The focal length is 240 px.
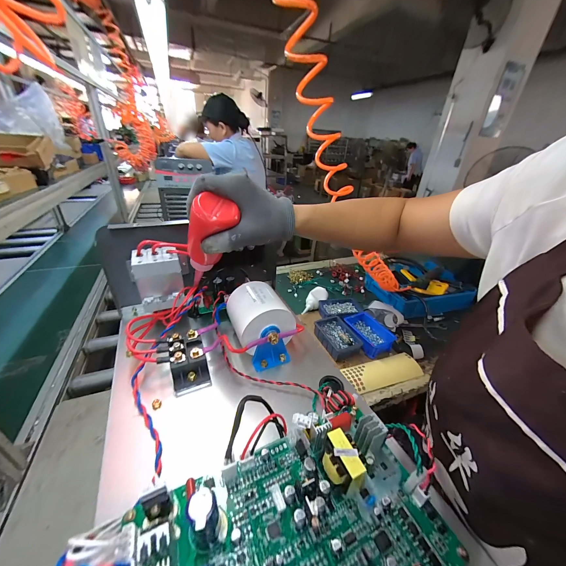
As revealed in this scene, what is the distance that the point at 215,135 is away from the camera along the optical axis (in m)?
1.32

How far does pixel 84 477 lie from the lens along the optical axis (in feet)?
1.61

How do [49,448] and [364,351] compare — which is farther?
[364,351]

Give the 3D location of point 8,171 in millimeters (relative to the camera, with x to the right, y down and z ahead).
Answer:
(-772, -314, 685)

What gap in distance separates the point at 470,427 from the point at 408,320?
2.637 feet

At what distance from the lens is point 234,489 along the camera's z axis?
18.6cm

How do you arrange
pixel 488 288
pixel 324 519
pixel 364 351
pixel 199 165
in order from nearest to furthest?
pixel 324 519 < pixel 488 288 < pixel 364 351 < pixel 199 165

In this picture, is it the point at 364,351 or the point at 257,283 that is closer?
the point at 257,283

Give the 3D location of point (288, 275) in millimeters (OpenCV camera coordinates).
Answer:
(25, -39, 1174)

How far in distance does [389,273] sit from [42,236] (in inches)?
77.16

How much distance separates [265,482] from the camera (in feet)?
0.62

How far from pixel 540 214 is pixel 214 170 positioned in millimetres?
1300

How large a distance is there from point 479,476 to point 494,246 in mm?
202

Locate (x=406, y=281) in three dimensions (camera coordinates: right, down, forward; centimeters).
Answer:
(53.6, -0.9, 105.6)

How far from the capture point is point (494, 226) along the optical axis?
0.24 m

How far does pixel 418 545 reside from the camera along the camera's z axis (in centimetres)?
16.4

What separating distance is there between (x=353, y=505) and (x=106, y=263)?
1.261ft

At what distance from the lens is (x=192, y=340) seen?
0.30 m

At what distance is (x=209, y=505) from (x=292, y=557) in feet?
0.22

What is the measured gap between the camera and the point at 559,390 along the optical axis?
0.421ft

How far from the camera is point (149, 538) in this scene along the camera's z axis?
140mm

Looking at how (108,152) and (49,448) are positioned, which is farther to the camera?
(108,152)

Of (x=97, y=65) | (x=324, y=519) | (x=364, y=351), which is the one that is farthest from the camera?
(x=97, y=65)
